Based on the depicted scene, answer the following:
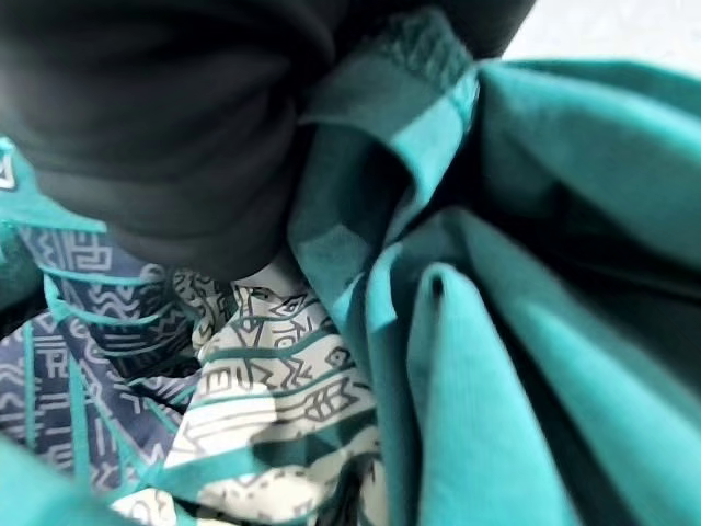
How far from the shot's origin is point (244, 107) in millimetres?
60

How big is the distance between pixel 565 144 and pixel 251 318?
0.076 metres

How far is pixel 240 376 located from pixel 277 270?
0.028 meters

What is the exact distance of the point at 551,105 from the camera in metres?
0.063

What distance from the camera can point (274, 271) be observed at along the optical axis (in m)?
0.082

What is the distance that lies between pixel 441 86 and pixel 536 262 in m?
0.037

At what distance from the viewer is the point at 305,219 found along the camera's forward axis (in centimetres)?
7.3

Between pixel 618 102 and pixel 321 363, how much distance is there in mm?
73

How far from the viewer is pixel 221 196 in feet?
0.221

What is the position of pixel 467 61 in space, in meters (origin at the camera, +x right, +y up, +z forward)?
(0.026, 0.043, 0.069)

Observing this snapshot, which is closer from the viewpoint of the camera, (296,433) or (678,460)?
(678,460)

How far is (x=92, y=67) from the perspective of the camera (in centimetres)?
4.6

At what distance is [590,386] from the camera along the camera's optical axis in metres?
0.047

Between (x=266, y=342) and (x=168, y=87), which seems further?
(x=266, y=342)

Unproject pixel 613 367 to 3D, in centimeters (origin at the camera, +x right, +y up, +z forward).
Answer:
(3.7, -1.2, 4.7)

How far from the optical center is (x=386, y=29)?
0.220 ft

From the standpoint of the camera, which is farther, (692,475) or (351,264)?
(351,264)

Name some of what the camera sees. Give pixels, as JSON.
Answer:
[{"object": "white patterned cloth", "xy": [262, 382]}]
